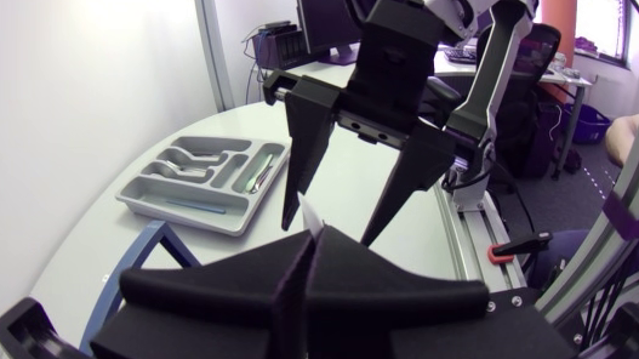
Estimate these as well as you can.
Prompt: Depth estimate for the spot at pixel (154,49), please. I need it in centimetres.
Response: Around 82.7 cm.

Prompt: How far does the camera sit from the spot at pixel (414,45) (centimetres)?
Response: Around 12.5 cm.

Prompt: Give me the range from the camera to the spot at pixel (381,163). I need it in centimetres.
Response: Around 59.6 cm.

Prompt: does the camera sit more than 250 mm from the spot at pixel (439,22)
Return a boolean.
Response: False

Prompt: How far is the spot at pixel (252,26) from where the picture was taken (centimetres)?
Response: Around 159.0 cm.

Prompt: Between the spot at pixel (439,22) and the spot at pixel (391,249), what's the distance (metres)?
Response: Around 0.350 m.

